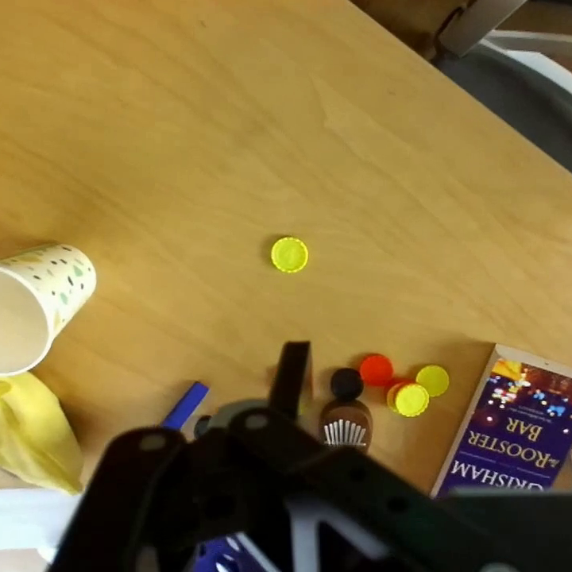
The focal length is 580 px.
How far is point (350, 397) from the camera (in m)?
0.554
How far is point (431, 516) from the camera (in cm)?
8.2
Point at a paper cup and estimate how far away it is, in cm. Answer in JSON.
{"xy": [3, 303], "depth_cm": 49.2}
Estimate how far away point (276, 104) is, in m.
0.479
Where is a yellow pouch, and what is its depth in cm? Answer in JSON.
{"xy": [3, 415], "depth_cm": 52.7}
